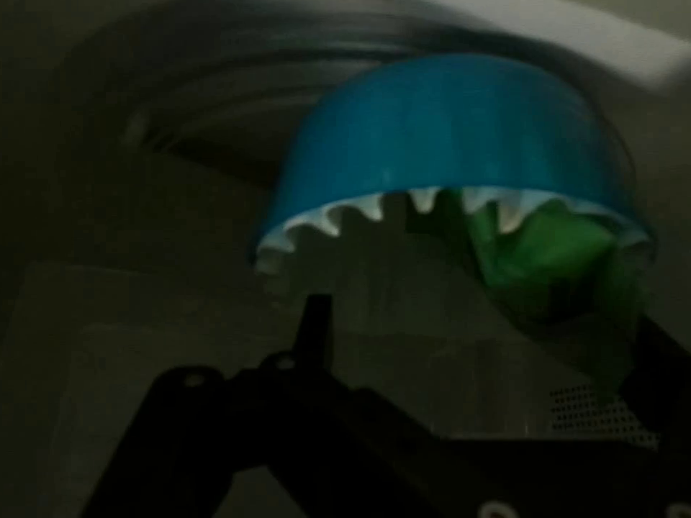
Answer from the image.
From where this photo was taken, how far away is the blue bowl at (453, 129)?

4.9 in

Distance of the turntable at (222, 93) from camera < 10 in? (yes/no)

Yes

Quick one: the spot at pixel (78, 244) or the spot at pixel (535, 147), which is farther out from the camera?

The spot at pixel (78, 244)

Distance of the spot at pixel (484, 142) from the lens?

4.8 in

